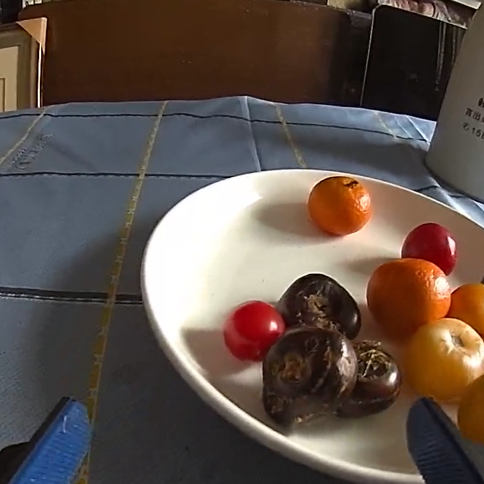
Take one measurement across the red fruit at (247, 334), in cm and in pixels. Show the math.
True size ≈ 2.9 cm
Opposite edges: (232, 353), (272, 305)
Size in the image = √((272 − 232)² + (353 − 305)²) = 62 px
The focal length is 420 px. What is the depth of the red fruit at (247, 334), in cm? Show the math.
Depth = focal length × true size ÷ size in the image = 420 × 2.9 ÷ 62 = 19.6 cm
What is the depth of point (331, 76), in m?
1.071
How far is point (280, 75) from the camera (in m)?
1.056
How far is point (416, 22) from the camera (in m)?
0.922
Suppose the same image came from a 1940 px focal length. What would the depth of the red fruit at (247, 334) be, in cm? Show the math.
Depth = focal length × true size ÷ size in the image = 1940 × 2.9 ÷ 62 = 90.7 cm
